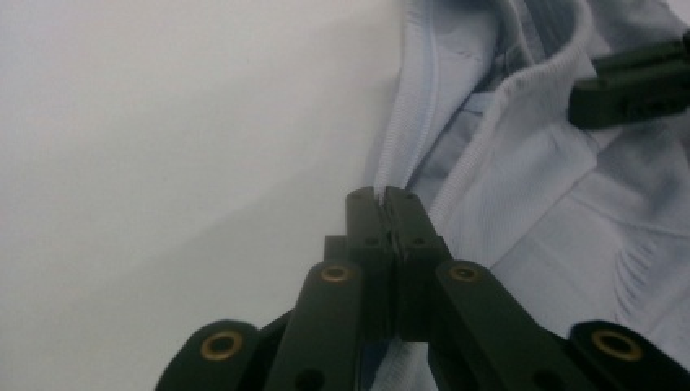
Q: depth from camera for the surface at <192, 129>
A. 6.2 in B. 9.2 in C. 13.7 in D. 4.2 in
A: A
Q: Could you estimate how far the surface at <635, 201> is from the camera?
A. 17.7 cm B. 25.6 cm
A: A
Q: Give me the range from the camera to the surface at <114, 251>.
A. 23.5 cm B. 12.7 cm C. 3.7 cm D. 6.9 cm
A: B
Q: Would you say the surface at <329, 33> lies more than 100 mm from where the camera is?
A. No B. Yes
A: B
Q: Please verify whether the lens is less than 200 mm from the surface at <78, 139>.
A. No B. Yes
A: B
